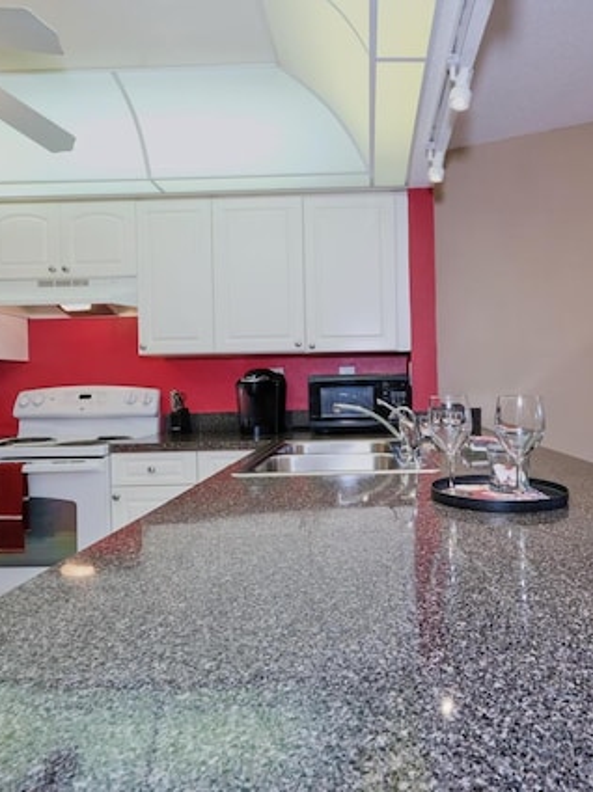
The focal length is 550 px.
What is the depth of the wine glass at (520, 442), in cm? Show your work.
Endpoints: (519, 394), (519, 493)
Physical size ≈ 17.5 cm
Size in pixels = 493 - 394 = 99 px
Distance from the camera = focal length × physical size / size in pixels = 550 × 17.5 / 99 = 97.2 cm
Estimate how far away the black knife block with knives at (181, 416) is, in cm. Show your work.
Endpoints: (178, 390), (180, 436)
Physical size ≈ 25.5 cm
Size in pixels = √((180 - 178)² + (436 - 390)²) = 46 px
Distance from the camera = focal length × physical size / size in pixels = 550 × 25.5 / 46 = 304.9 cm
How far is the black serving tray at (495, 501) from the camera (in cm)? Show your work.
Endpoints: (430, 489), (569, 500)
Physical size ≈ 22.7 cm
Size in pixels = √((569 - 430)² + (500 - 489)²) = 139 px
Distance from the camera = focal length × physical size / size in pixels = 550 × 22.7 / 139 = 89.8 cm
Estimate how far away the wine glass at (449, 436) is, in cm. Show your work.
Endpoints: (451, 396), (451, 487)
Physical size ≈ 20.4 cm
Size in pixels = 487 - 396 = 91 px
Distance from the camera = focal length × physical size / size in pixels = 550 × 20.4 / 91 = 123.3 cm
